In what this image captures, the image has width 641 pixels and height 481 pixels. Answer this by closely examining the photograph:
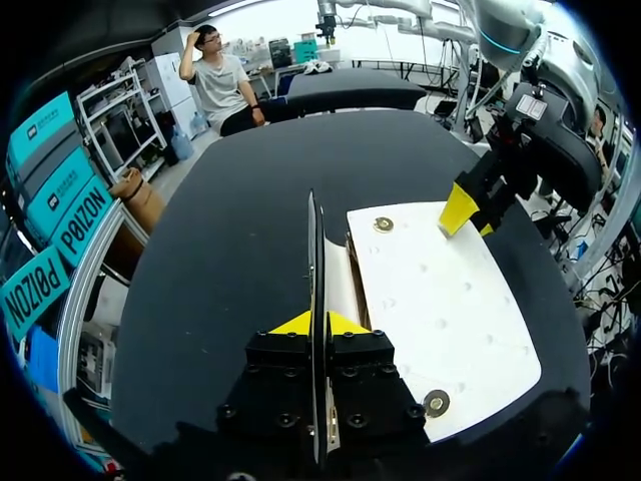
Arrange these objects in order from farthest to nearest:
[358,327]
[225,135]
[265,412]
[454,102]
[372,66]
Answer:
[372,66] → [454,102] → [225,135] → [358,327] → [265,412]

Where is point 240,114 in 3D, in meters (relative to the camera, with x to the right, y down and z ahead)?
(-0.530, -0.828, 1.175)

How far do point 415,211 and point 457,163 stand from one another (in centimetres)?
25.0

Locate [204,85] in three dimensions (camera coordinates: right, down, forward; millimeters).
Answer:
(-804, -1066, 1027)

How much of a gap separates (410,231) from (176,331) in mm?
278

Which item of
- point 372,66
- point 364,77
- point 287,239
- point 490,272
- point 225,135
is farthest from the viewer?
point 372,66

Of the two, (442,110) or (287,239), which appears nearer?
(287,239)

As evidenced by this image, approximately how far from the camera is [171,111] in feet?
7.999

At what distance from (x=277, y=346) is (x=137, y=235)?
0.974m

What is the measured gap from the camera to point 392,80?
926 millimetres

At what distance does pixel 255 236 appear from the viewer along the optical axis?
0.275 m

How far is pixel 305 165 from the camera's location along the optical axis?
371mm

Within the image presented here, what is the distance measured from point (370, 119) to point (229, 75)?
126.3 centimetres

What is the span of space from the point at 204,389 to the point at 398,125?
61.7 centimetres

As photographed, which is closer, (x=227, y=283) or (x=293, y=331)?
(x=293, y=331)

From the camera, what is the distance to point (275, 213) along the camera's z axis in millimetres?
298

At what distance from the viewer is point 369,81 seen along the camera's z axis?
91.8cm

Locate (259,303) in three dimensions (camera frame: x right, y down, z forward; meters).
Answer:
(-0.064, 0.069, 0.212)

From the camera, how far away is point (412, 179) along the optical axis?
309mm

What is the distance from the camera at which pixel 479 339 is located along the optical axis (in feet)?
0.326

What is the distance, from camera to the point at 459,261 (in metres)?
0.148

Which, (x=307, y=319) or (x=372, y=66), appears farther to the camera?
(x=372, y=66)

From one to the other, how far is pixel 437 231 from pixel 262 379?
0.586 feet
